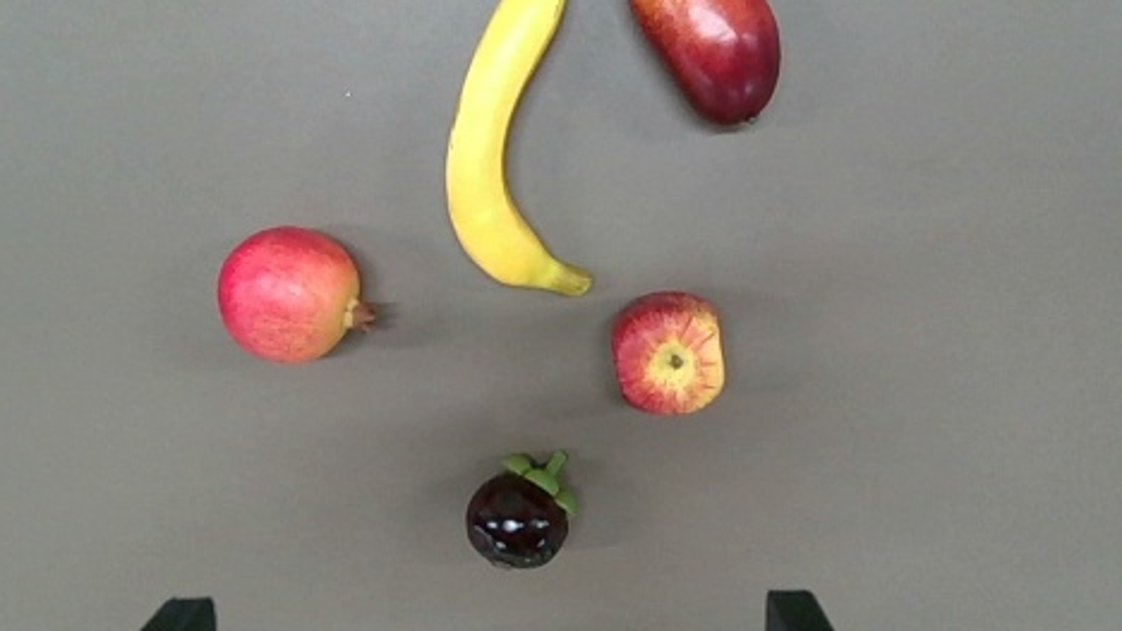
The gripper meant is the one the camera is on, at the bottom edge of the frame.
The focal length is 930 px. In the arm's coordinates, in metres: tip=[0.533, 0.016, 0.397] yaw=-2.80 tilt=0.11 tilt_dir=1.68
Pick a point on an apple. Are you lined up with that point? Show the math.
Apple: at (670, 351)
Spot straight below the gripper: (556, 238)
Error right in the picture ≈ 0.063 m
Error up in the picture ≈ -0.054 m
Picture right, in the arm's axes = (cos(yaw), sin(yaw)) = (cos(-2.80), sin(-2.80)) = (-0.942, -0.335)
Picture up, in the arm's axes = (-sin(yaw), cos(yaw)) = (0.335, -0.942)
Move = error right · picture right + error up · picture up = 0.063 · (-0.942, -0.335) + (-0.054) · (0.335, -0.942) = (-0.077, 0.030) m
Target = tip + move = (0.533, 0.016) + (-0.077, 0.030) = (0.456, 0.046) m
Length of the move = √((-0.077)² + 0.030²) = 0.083 m
Lined up (within 0.02 m)? 0.083 ≥ 0.02, so no
